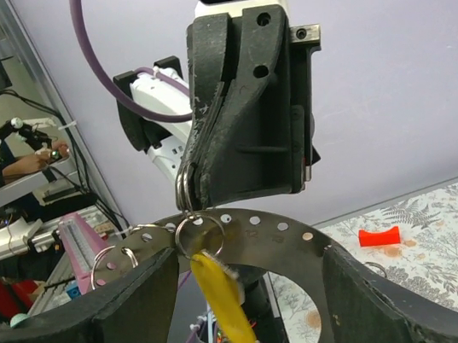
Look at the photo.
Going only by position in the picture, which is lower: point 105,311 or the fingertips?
point 105,311

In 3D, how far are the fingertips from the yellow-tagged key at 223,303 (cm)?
2.2 cm

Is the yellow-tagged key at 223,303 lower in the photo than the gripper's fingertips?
yes

